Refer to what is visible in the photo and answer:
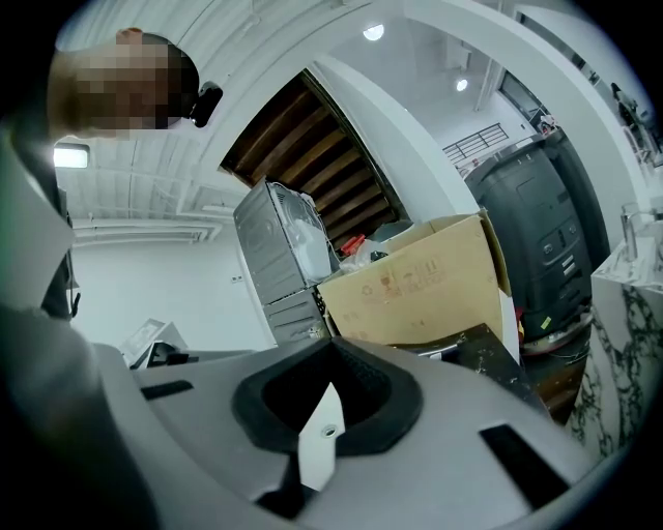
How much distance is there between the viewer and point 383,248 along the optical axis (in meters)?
0.738

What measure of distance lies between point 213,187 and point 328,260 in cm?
177.2

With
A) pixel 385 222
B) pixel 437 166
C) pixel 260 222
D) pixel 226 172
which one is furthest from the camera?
pixel 385 222

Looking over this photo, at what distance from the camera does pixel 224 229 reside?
2.693 meters

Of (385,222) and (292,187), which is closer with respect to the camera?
(292,187)

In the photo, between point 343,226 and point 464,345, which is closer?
point 464,345

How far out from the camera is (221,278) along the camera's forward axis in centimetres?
232.6

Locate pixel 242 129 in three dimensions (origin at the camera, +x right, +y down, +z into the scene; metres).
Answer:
(-0.843, -1.246, 1.093)

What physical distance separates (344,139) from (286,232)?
1.290 m

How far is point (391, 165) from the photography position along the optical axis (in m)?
1.296

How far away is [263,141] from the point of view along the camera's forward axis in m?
1.355

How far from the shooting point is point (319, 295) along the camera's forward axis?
924mm

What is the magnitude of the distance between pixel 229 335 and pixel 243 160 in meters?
2.464

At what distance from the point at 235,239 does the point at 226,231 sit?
24.7cm

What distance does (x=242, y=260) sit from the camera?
2.804 meters

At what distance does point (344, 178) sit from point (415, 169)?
1.426m

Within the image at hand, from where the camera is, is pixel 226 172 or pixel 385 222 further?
pixel 385 222

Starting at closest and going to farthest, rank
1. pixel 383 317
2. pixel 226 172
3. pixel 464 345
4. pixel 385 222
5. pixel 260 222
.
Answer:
pixel 464 345 → pixel 383 317 → pixel 260 222 → pixel 226 172 → pixel 385 222

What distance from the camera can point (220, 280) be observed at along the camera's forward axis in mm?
2306

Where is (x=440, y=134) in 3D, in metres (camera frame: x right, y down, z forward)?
(3.793, -4.499, 3.918)

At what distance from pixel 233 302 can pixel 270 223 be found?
205.2 cm

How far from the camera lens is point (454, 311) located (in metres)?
0.350

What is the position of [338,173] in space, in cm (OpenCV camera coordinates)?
(6.9, -108.0, 175.7)
